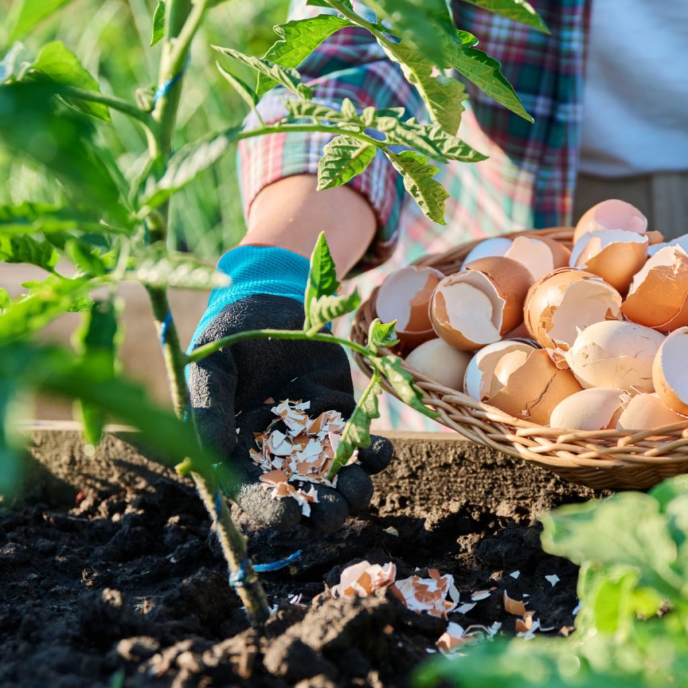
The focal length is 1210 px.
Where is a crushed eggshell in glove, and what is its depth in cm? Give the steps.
Position in the image: (297, 451)
Edge pixels: (283, 498), (309, 402)
Apparent size = sqrt((309 - 283)**2 + (498 - 402)**2) = 99 px
True size ~ 5.1 cm
Distance = focal length * true size / apparent size = 1210 * 5.1 / 99 = 62.3 cm
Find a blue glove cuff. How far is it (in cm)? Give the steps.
Position in the image: (256, 279)
Edge pixels: (191, 338), (303, 256)
Apparent size = sqrt((303 - 191)**2 + (338 - 256)**2) = 139 px
True size ~ 8.3 cm
Distance = focal length * true size / apparent size = 1210 * 8.3 / 139 = 72.3 cm
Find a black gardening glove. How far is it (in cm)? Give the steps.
Position in the image: (277, 380)
Edge pixels: (225, 256), (318, 529)
Apparent size = sqrt((318 - 225)**2 + (529 - 256)**2) = 288 px
True size ~ 15.4 cm
Distance = focal length * true size / apparent size = 1210 * 15.4 / 288 = 64.7 cm
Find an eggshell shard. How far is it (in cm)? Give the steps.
Position in the image: (615, 355)
Edge pixels: (566, 359), (656, 352)
Apparent size = sqrt((656 - 566)**2 + (359 - 352)**2) = 90 px
True size ~ 5.0 cm
Distance = focal length * true size / apparent size = 1210 * 5.0 / 90 = 67.2 cm
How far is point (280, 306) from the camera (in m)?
0.682
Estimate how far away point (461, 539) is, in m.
0.666
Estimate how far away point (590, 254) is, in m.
0.731
